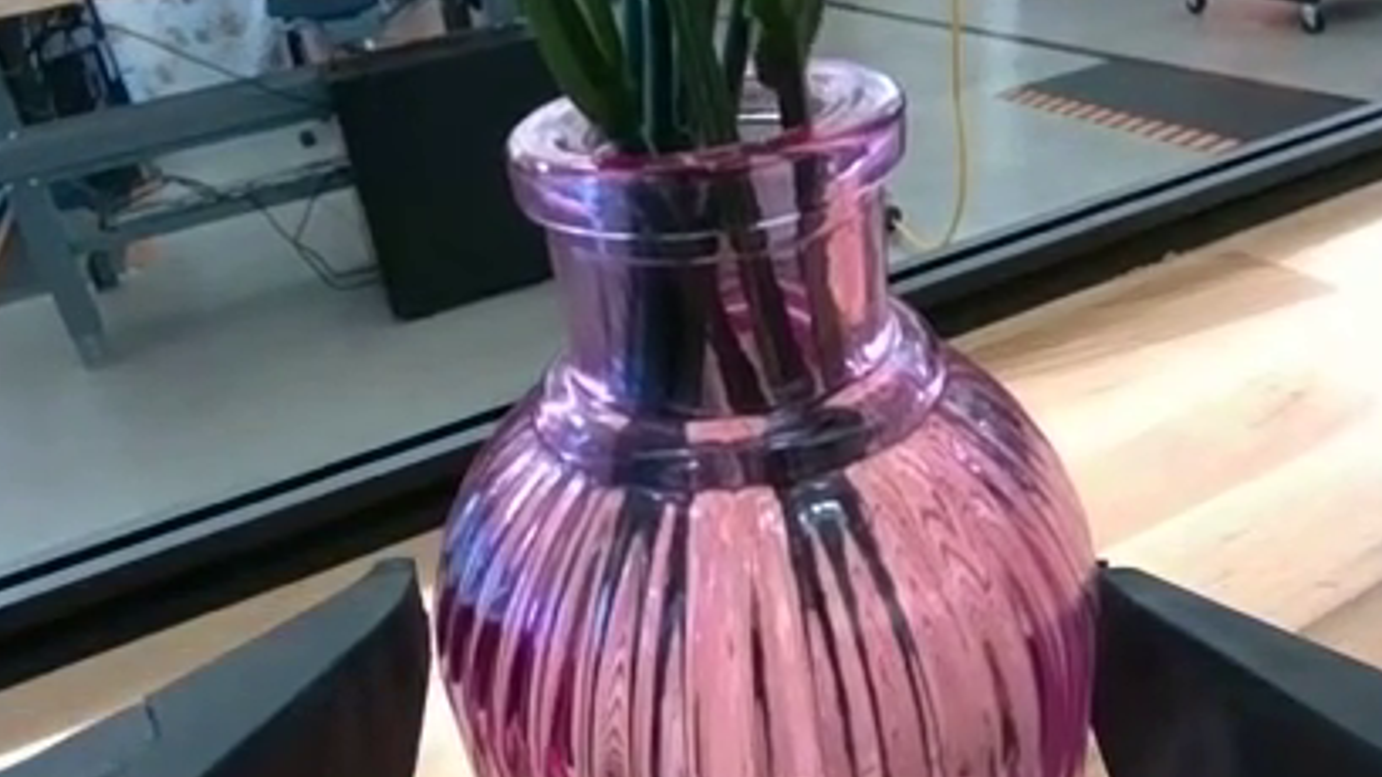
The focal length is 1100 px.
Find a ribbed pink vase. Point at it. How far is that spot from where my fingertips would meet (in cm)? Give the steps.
Where the fingertips would meet: at (760, 611), depth ≈ 11.0 cm
Ribbed pink vase: at (748, 643), depth ≈ 8.6 cm
Ahead = object depth − fingertip depth = 8.6 − 11.0 = -2.4 cm
Right of the fingertips ≈ -0.3 cm
Down from the fingertips ≈ -0.1 cm
Total distance = √(ahead² + right² + down²) = √((-2.4)² + (-0.3)² + (-0.1)²) = 2.4 cm
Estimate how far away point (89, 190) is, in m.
2.740
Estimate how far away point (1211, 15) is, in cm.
377.2
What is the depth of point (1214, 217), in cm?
35.5
